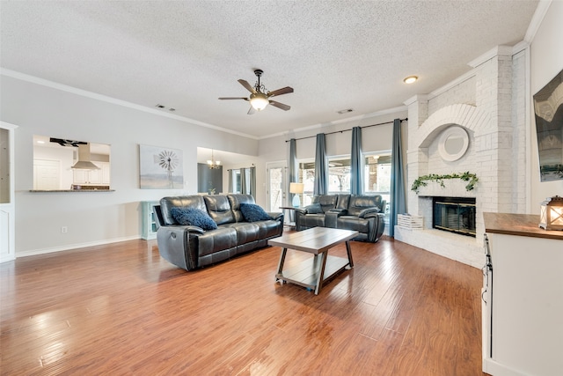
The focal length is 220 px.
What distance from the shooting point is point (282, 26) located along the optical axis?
2.50 metres

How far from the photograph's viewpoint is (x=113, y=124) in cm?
458

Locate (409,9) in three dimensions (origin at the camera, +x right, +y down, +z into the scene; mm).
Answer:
(1319, -1841, 2268)

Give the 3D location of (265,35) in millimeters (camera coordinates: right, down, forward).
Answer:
(-195, -1823, 2635)

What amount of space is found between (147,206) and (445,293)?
541 cm

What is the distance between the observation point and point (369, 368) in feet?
4.62

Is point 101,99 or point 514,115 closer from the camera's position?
point 514,115

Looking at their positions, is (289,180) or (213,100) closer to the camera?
(213,100)

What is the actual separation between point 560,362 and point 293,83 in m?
4.08

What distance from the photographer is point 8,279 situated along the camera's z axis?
272 centimetres

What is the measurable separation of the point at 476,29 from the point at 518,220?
7.77ft

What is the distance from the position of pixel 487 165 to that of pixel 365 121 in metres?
3.02

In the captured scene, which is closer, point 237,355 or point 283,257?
point 237,355

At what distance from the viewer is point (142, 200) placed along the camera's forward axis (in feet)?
16.4

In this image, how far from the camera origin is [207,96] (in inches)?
173

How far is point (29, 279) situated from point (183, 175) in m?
3.39

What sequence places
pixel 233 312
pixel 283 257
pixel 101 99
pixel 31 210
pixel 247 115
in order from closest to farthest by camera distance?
pixel 233 312 < pixel 283 257 < pixel 31 210 < pixel 101 99 < pixel 247 115

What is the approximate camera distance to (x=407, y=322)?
1877 mm

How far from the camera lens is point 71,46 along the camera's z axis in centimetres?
287

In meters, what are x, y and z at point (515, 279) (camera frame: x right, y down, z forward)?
(1.35, 0.53, 1.28)

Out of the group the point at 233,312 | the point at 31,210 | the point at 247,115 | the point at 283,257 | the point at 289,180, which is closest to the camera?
the point at 233,312

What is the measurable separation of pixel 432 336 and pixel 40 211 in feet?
18.9

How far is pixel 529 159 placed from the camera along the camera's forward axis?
282 centimetres
